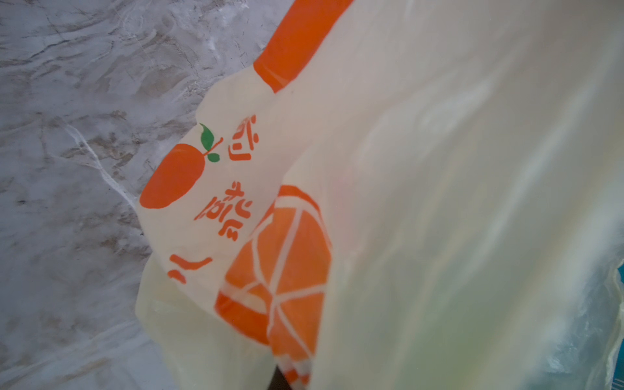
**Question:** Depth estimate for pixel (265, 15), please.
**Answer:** Approximately 342 mm

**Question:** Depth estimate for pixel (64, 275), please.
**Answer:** Approximately 172 mm

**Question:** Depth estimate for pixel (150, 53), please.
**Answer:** Approximately 256 mm

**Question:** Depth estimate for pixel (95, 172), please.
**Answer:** Approximately 201 mm

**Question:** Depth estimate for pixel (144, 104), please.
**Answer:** Approximately 235 mm

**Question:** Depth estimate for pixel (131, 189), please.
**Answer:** Approximately 206 mm

